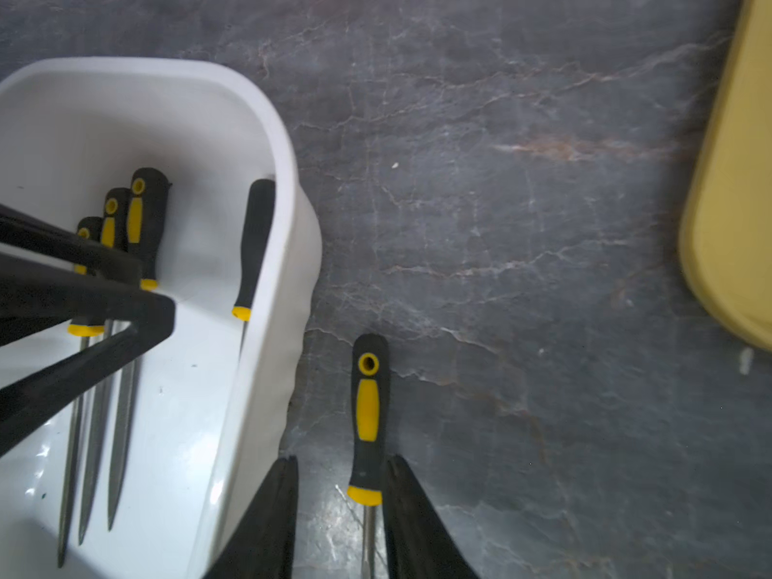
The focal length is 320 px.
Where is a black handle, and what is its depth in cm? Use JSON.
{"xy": [259, 208], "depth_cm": 14.7}
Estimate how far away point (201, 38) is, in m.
0.198
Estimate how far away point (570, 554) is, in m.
0.117
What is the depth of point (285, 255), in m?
0.094
